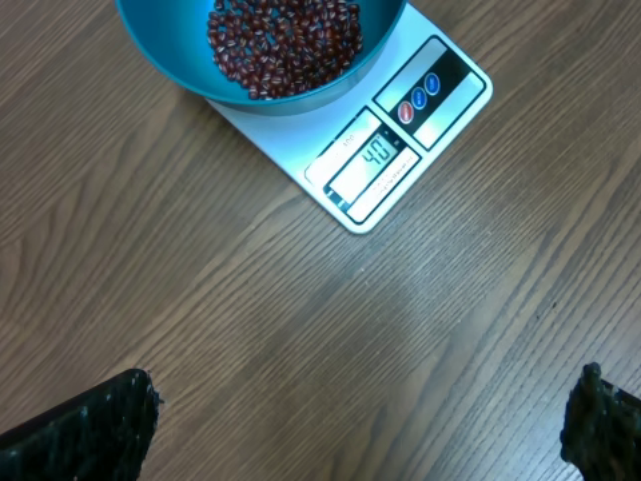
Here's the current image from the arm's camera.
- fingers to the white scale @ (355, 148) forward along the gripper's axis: 238 mm
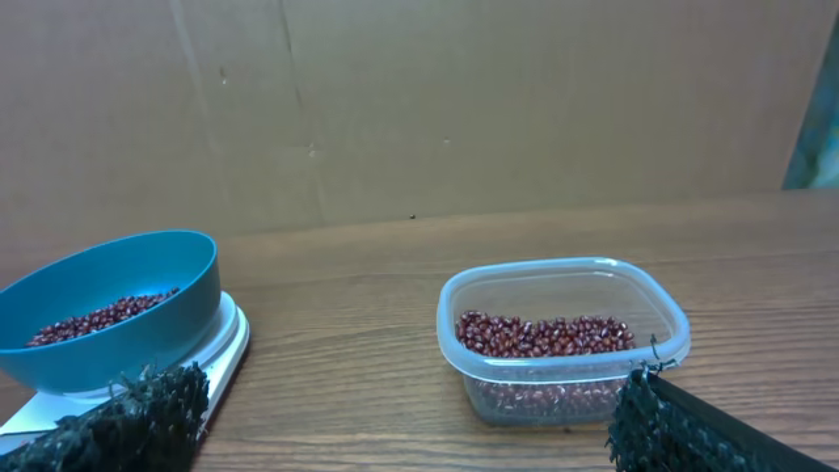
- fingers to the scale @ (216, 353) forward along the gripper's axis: 210 mm
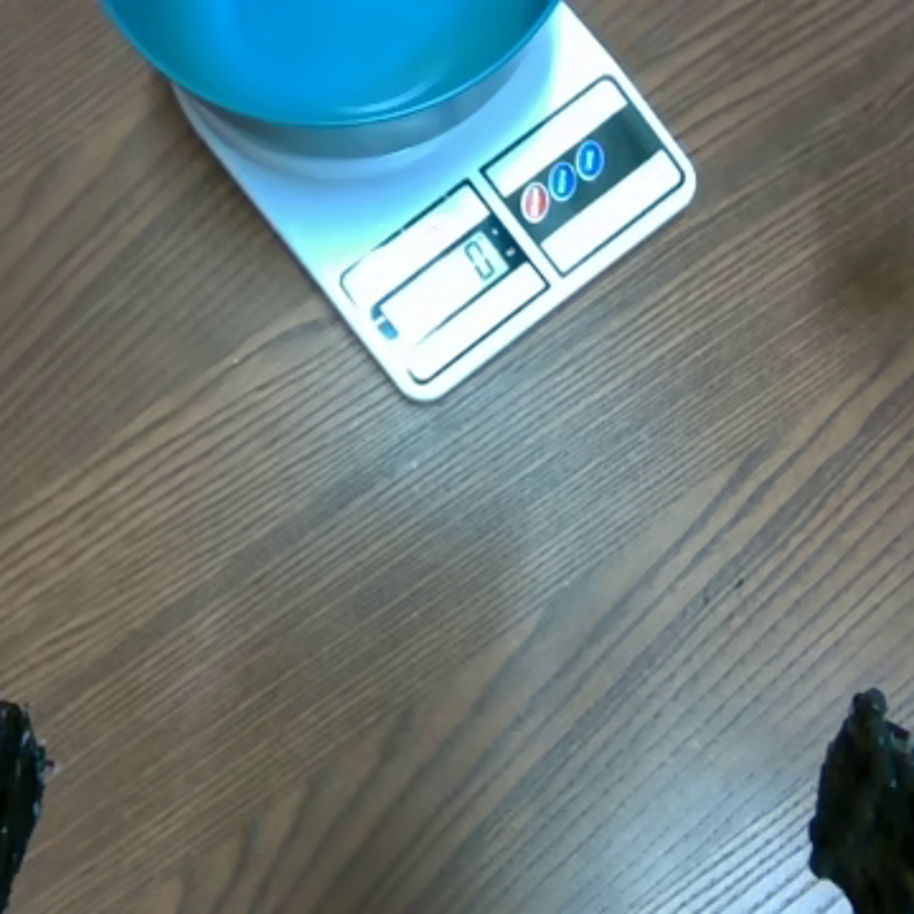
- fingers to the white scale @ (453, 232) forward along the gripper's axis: 269 mm
